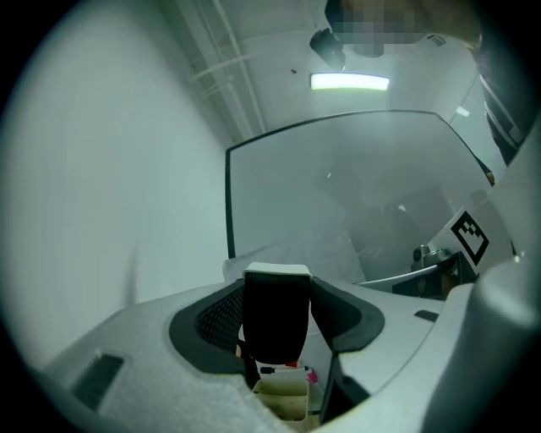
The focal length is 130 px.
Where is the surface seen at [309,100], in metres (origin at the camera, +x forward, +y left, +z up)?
(1.780, -0.653, 2.089)

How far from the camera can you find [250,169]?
391 millimetres

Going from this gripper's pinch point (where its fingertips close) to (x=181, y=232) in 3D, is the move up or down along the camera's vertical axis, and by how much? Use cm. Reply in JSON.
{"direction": "down", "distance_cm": 3.9}

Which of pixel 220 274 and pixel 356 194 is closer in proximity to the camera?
pixel 356 194

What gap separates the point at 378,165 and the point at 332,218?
21.7cm

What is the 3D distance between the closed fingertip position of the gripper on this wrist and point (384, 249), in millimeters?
257

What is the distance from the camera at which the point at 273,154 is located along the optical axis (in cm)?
38.9

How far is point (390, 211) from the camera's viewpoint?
242mm

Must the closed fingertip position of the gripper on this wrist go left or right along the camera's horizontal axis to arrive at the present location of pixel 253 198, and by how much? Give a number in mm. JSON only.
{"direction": "left", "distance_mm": 64}

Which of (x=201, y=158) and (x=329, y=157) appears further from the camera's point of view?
(x=201, y=158)

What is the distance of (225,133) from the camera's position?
1.878 meters

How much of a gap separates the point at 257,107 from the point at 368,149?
2079 millimetres

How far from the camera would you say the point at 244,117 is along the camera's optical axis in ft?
5.640

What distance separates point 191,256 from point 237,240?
1.761 ft

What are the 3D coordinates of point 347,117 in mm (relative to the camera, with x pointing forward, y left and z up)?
(372, -277, 372)

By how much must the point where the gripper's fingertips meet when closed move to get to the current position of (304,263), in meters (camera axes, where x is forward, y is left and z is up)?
(0.129, -0.054, -0.038)

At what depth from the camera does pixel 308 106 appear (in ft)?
6.221

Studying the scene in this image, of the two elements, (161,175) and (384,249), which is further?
(161,175)

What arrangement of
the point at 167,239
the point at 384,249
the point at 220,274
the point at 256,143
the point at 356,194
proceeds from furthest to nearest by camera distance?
the point at 220,274 → the point at 167,239 → the point at 256,143 → the point at 356,194 → the point at 384,249

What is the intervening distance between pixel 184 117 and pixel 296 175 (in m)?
1.223

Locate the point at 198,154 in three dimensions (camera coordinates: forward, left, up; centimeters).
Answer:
(97.6, 66.5, 55.3)

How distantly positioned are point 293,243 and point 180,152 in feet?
3.282

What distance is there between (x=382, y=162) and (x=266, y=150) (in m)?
0.361

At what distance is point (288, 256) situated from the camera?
0.822 ft

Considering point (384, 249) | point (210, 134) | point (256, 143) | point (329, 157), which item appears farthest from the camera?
point (210, 134)

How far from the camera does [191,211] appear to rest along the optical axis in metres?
0.760

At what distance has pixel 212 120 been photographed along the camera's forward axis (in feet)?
4.690
